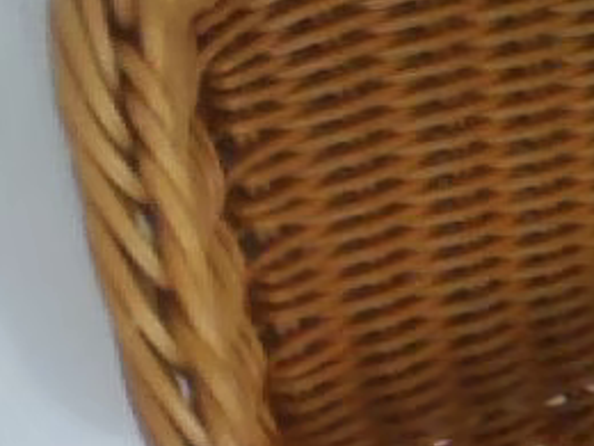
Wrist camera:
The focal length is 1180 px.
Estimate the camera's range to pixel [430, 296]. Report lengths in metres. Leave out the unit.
0.263
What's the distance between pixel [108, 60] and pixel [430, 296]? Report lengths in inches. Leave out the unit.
5.2
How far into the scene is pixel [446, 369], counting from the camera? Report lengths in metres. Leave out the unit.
0.269
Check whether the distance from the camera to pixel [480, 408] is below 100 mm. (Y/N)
N.
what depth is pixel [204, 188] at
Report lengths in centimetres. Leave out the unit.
23.4
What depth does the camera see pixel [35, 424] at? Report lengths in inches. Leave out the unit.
10.2
